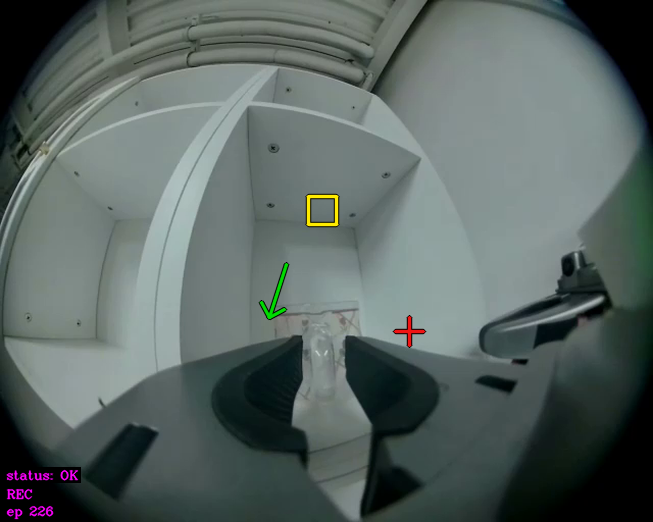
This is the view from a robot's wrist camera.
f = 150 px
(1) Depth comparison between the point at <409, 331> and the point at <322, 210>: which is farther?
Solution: the point at <322, 210>
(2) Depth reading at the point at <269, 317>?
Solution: 28.1 centimetres
